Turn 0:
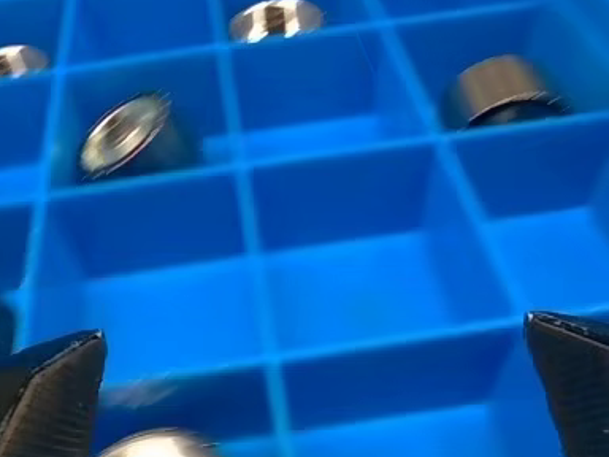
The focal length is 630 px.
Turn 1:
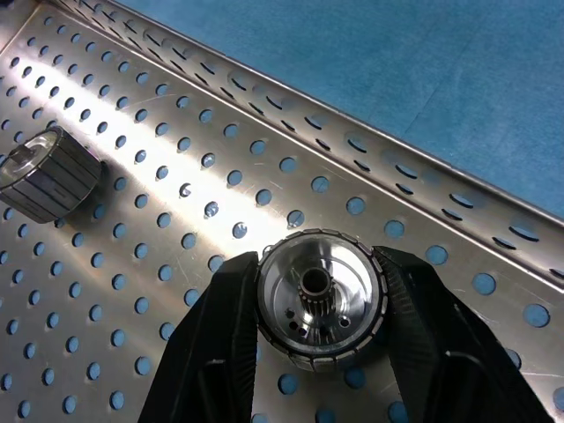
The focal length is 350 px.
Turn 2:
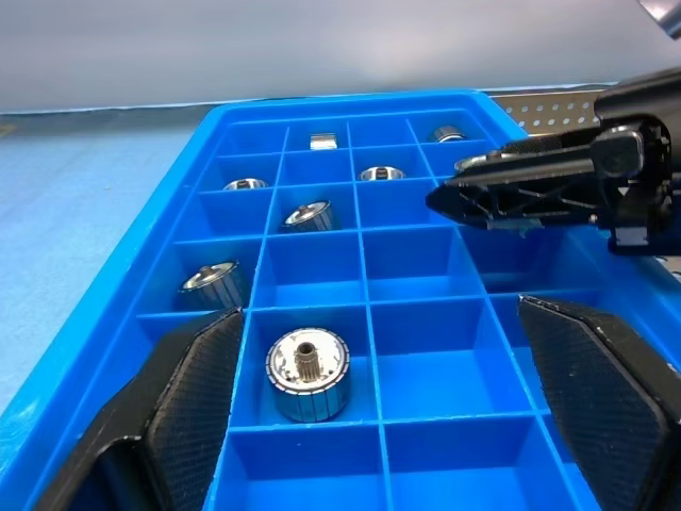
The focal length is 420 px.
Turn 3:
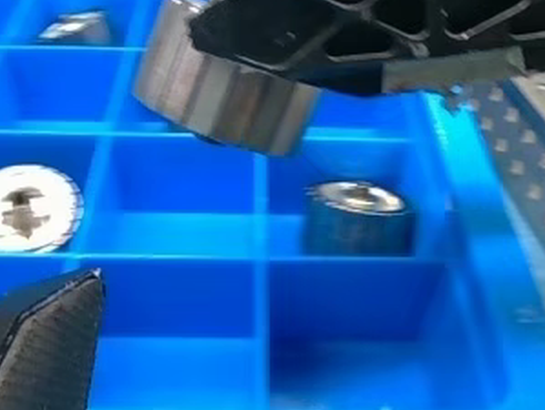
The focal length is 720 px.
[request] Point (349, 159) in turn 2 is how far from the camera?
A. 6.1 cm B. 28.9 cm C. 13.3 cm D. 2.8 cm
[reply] B. 28.9 cm
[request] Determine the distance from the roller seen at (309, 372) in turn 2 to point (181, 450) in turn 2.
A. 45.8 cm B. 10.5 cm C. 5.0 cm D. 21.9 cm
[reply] B. 10.5 cm
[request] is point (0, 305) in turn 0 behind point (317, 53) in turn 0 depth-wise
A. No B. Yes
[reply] A. No
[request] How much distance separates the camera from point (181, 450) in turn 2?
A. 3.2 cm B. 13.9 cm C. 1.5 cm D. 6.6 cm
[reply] D. 6.6 cm
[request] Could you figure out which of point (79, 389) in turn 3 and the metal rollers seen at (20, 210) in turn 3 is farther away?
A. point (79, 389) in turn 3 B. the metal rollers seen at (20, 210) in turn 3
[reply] B. the metal rollers seen at (20, 210) in turn 3
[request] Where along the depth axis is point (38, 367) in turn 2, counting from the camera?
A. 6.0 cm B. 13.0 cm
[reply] B. 13.0 cm
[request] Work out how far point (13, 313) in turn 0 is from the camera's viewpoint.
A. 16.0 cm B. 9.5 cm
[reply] A. 16.0 cm
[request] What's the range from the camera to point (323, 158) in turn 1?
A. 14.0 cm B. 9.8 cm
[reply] A. 14.0 cm
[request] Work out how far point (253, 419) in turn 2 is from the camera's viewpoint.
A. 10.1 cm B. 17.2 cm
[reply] B. 17.2 cm
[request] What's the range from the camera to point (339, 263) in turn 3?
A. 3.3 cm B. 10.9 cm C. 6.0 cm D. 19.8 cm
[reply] D. 19.8 cm
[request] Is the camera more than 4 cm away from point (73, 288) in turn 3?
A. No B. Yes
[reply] B. Yes
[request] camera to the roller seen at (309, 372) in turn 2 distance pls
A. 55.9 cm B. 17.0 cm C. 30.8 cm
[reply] B. 17.0 cm
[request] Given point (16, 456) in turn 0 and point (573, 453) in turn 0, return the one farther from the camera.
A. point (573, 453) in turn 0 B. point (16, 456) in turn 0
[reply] A. point (573, 453) in turn 0
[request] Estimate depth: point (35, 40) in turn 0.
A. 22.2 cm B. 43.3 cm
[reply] A. 22.2 cm
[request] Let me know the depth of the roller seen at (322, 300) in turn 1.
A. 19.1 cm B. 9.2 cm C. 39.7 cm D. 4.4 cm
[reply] B. 9.2 cm
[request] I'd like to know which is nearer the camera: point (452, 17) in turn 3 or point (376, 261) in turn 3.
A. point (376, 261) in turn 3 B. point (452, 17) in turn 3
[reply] B. point (452, 17) in turn 3
